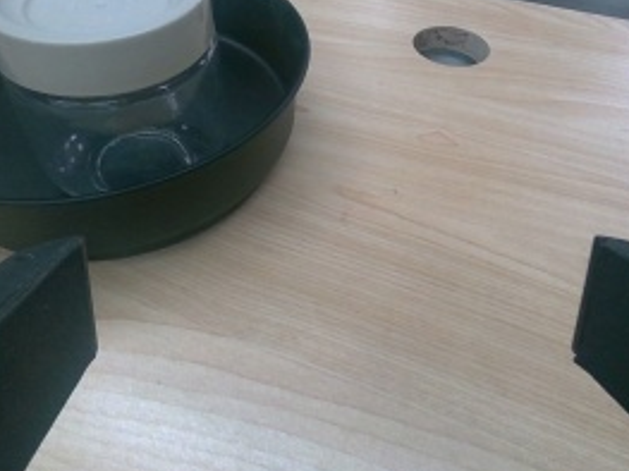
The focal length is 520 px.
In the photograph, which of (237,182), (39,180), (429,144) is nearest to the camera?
(237,182)

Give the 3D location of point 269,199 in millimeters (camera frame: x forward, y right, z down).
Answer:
(249, -22, -17)

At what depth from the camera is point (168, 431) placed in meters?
0.179

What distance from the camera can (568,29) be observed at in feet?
1.187

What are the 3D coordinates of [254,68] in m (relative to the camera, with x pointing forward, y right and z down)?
(0.296, -0.035, -0.097)

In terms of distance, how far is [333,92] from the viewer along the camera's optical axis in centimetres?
30.6

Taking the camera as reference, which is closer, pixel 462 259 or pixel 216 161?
pixel 216 161

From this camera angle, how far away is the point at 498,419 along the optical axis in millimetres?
188

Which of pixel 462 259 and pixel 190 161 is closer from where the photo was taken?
pixel 190 161

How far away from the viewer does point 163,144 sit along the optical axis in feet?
0.623

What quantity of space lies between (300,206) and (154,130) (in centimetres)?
8.5

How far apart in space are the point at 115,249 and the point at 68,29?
0.085 metres

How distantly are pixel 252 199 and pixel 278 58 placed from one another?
0.279ft

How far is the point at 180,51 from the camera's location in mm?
169

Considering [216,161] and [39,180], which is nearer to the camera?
[216,161]

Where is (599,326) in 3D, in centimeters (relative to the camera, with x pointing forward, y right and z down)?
(9.2, 4.9, 1.5)

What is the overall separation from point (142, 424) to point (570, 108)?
27.9cm

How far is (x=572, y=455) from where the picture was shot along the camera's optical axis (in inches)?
7.14

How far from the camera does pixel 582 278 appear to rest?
0.227 m

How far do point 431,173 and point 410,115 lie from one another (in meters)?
0.046

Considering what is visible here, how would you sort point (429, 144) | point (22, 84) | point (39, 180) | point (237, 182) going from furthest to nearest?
1. point (429, 144)
2. point (39, 180)
3. point (237, 182)
4. point (22, 84)

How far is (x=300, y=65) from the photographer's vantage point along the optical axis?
23.0 cm

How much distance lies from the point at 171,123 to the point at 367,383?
0.119m
